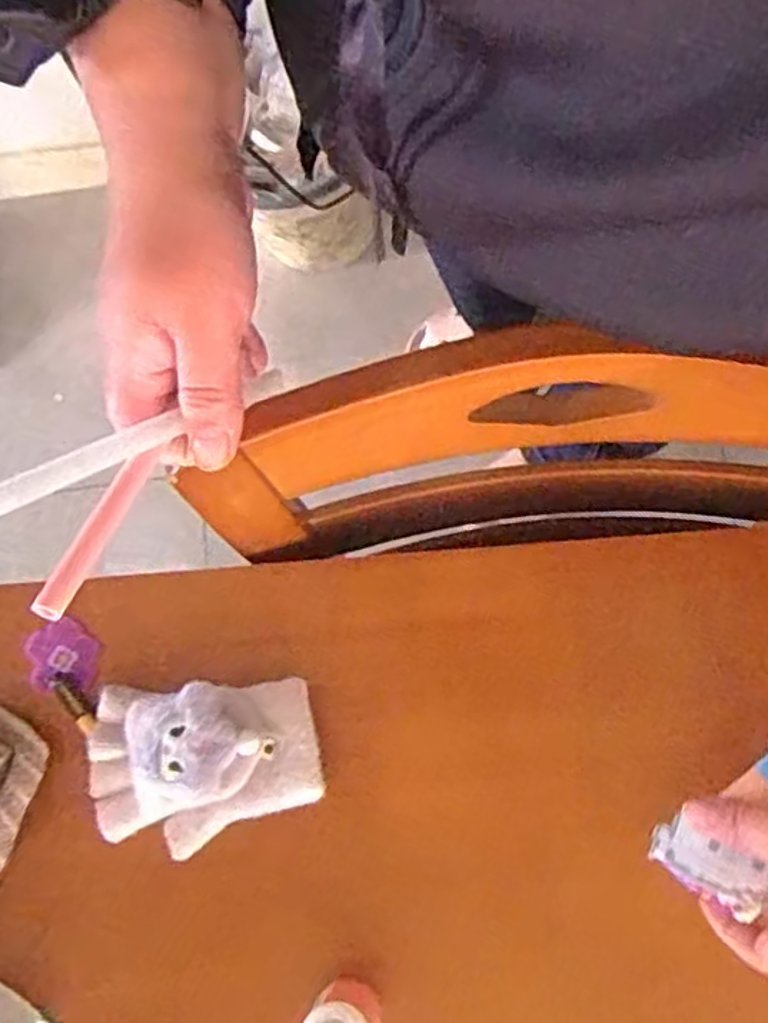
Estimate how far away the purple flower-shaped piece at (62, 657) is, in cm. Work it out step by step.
Opposite edges: (25, 653), (99, 653)
Physical size ≈ 4.4 cm
Size in the image = 99 − 25 = 74 px
Focal length ≈ 840 px
Depth = focal length × physical size ÷ size in the image = 840 × 4.4 ÷ 74 = 49.9 cm
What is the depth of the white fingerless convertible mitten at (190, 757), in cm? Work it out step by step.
Opposite edges: (88, 770), (323, 772)
Physical size ≈ 13.0 cm
Size in the image = √((323 − 88)² + (772 − 770)²) = 235 px
Depth = focal length × physical size ÷ size in the image = 840 × 13.0 ÷ 235 = 46.5 cm
